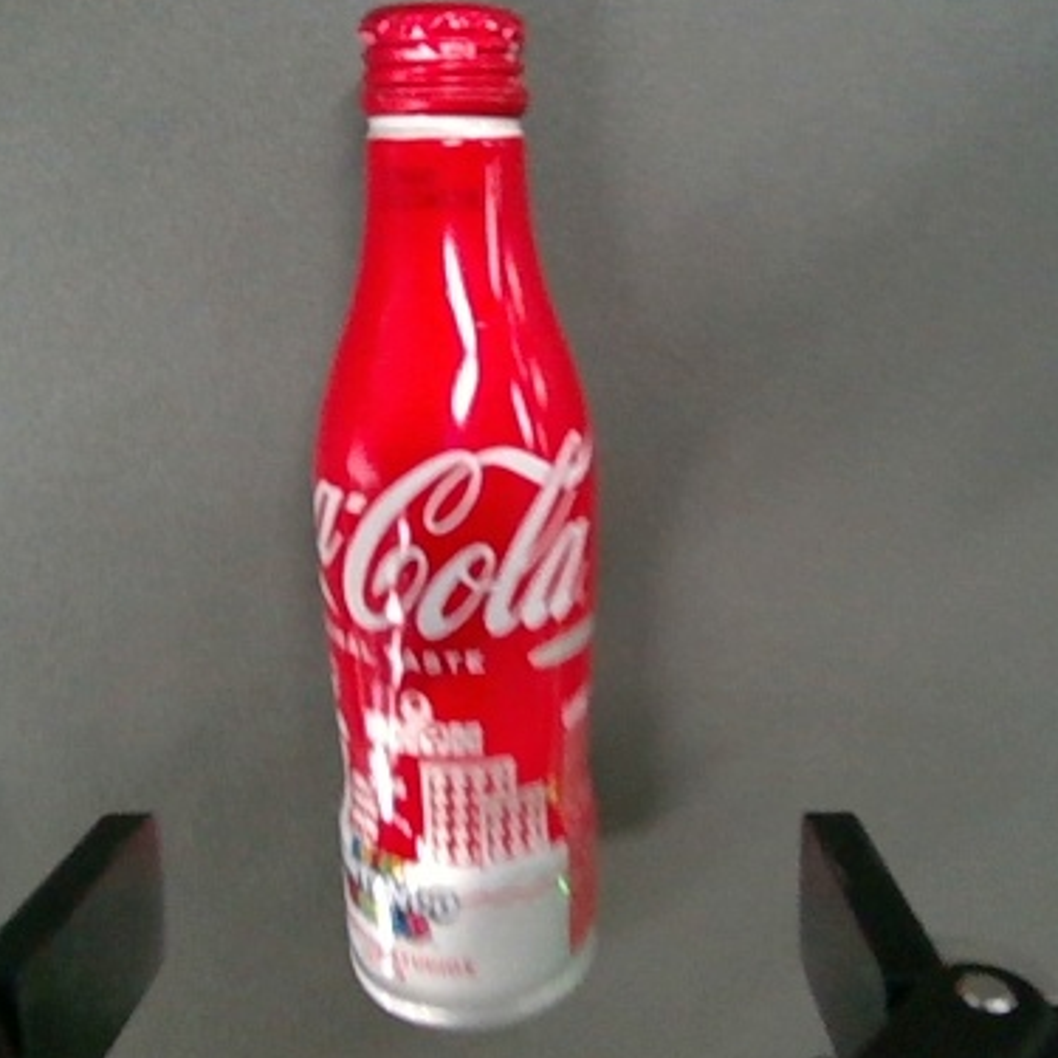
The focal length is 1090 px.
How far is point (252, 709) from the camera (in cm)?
23.6
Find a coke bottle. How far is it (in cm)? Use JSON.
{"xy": [458, 545], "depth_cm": 17.8}
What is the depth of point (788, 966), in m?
0.270
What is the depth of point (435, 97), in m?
0.171
